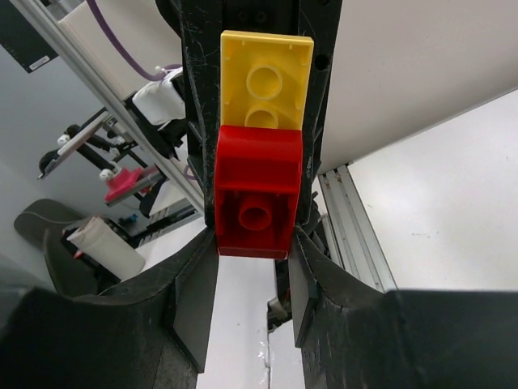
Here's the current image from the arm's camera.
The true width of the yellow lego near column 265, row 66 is 31 mm.
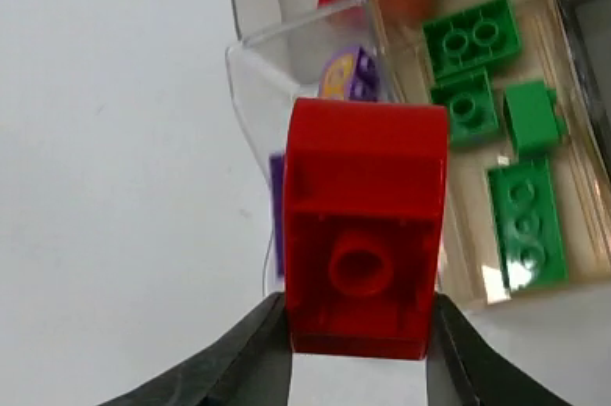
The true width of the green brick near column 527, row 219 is 31 mm.
